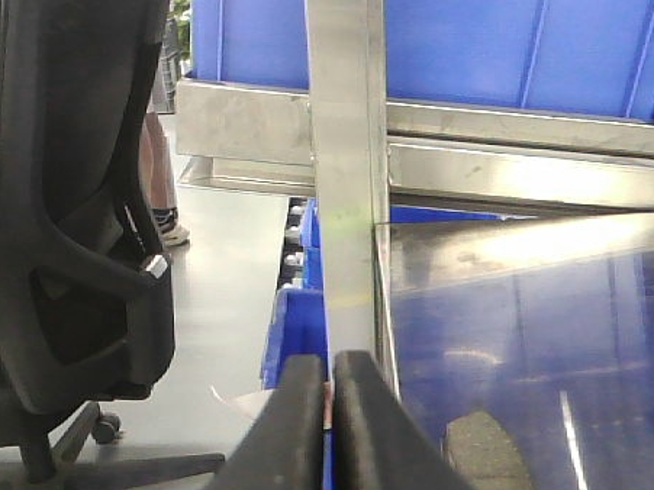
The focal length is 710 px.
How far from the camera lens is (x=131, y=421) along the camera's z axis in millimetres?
1868

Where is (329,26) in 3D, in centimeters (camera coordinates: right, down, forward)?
(0.2, -18.5, 60.4)

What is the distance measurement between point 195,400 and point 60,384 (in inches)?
36.71

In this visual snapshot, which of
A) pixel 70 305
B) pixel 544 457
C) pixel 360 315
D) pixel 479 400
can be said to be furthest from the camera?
pixel 70 305

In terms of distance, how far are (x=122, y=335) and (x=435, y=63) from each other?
2.538 ft

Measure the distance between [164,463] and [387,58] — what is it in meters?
1.24

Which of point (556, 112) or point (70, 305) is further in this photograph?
point (70, 305)

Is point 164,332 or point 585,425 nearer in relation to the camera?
point 585,425

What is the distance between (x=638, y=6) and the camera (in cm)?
63.2

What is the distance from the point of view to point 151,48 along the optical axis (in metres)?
0.96

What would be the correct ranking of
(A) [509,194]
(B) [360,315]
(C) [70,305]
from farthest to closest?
(C) [70,305]
(B) [360,315]
(A) [509,194]

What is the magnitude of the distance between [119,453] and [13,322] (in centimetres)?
95.7

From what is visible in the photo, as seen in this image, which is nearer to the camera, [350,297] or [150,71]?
[350,297]

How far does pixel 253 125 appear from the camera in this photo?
0.66m

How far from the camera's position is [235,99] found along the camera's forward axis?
65.0cm

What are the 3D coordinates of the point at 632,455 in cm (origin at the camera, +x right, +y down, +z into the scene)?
(14.8, 10.2, 35.4)

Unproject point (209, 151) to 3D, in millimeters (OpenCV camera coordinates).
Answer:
(-111, -88, 674)

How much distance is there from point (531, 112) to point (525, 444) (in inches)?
14.95

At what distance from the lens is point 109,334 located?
1202 mm

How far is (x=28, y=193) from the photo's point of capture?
82.1 cm

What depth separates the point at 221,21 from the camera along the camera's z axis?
0.66 meters

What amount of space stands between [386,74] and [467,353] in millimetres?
306

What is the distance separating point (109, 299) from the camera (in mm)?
1149
